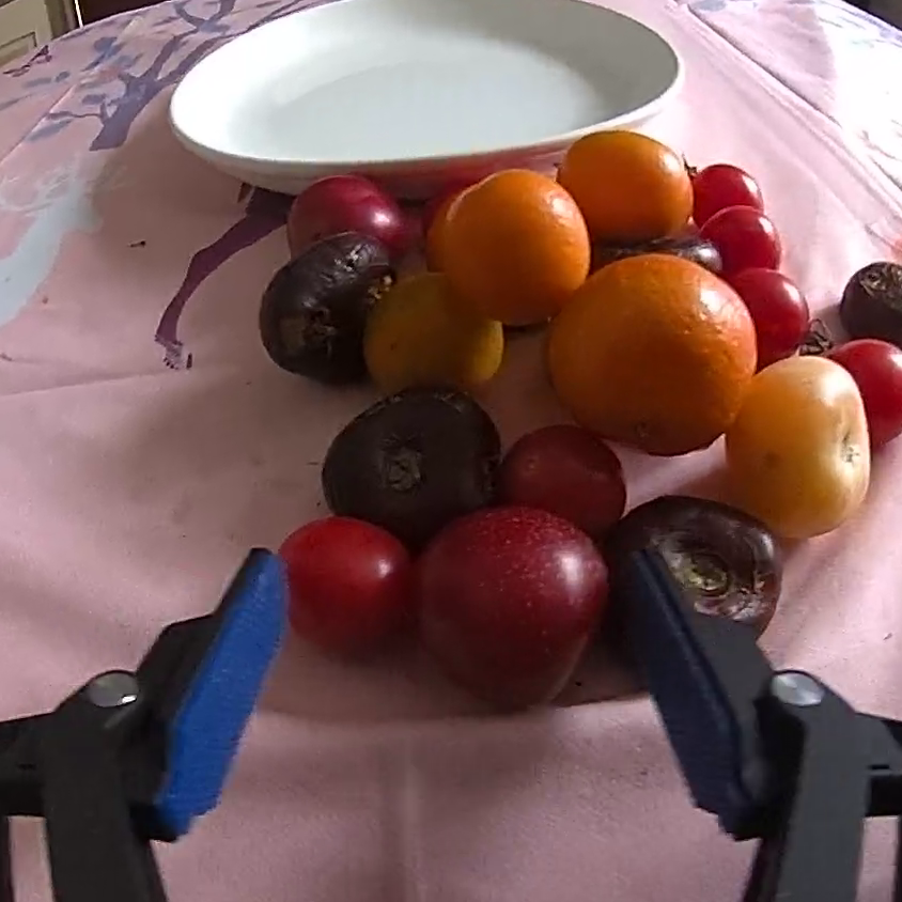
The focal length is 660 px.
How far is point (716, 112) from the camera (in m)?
0.310
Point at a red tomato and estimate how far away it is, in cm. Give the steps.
Position in the image: (345, 581)
Opposite edges: (340, 517), (364, 655)
Apparent span = √((364 − 340)² + (655 − 517)²) = 140 px
Physical span ≈ 2.9 cm
Distance from the camera = focal length × physical span / apparent span = 660 × 2.9 / 140 = 13.7 cm
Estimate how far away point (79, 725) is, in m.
0.063
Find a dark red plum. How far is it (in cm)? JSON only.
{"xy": [513, 604], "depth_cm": 11.1}
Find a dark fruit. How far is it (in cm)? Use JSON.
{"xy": [708, 566], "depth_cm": 12.4}
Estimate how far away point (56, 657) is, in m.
0.135
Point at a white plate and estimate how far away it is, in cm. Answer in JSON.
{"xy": [423, 95], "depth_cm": 32.1}
